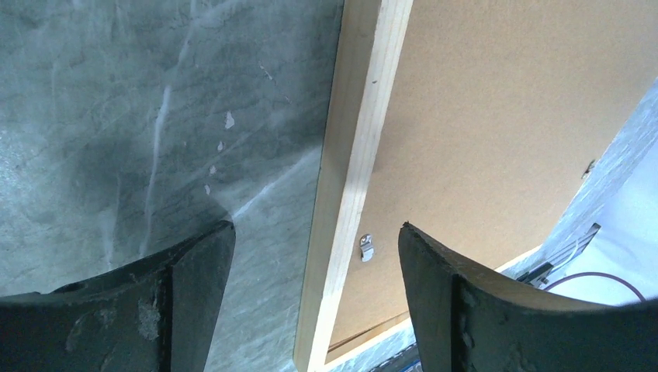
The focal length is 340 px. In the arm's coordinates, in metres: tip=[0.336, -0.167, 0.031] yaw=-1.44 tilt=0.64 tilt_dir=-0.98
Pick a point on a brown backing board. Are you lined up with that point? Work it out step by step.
Brown backing board: at (526, 74)
Going straight down, the gripper lands at: (290, 201)
Error right in the image ≈ 0.144 m
Error up in the image ≈ 0.044 m
Image right, in the arm's axes = (cos(yaw), sin(yaw)) = (cos(-1.44), sin(-1.44)) = (0.130, -0.991)
Image up, in the arm's axes = (-sin(yaw), cos(yaw)) = (0.991, 0.130)
Move = error right * image right + error up * image up = 0.144 * (0.130, -0.991) + 0.044 * (0.991, 0.130) = (0.062, -0.137) m
Target = tip + move = (0.336, -0.167) + (0.062, -0.137) = (0.398, -0.304) m
Distance to move = sqrt(0.062^2 + (-0.137)^2) = 0.150 m
Lined up (within 0.02 m)? 0.150 >= 0.02, so no
